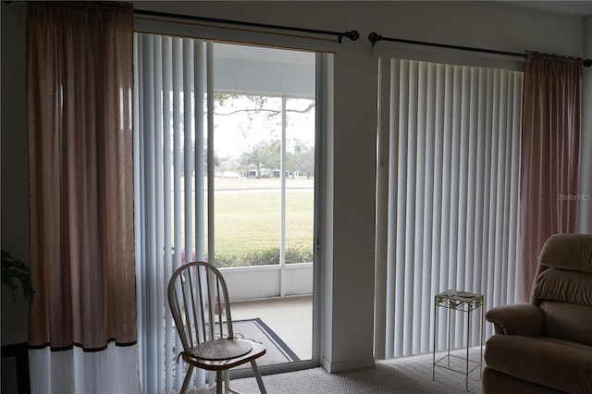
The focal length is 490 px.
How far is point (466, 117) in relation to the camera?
3.63 metres

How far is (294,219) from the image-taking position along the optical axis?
4125 mm

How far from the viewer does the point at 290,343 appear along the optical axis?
375cm

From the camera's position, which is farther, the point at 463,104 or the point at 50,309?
the point at 463,104

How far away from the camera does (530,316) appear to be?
2945 millimetres

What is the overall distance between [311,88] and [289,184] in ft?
2.89

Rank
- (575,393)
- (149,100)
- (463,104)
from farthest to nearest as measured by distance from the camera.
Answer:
(463,104), (149,100), (575,393)

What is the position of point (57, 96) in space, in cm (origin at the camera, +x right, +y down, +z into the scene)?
(-126, -53, 258)

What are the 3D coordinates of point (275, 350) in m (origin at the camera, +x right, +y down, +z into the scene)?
(-0.16, 1.15, 3.64)

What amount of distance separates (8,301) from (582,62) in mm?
4333

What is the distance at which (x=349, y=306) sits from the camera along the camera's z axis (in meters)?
3.37

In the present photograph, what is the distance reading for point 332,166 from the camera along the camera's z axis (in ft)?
10.7

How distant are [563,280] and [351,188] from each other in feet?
4.82

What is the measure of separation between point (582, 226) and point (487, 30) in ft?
5.86

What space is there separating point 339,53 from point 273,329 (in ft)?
7.19

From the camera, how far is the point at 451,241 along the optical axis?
3.65 meters

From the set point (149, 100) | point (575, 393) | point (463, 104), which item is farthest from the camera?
point (463, 104)

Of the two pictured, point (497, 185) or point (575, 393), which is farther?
point (497, 185)

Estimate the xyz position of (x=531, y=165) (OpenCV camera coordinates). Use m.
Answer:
(1.80, -0.24, 3.71)

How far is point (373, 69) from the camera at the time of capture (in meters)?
3.33

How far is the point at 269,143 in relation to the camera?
409cm

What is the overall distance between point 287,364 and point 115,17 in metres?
2.47

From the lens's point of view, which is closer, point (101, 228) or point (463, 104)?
point (101, 228)
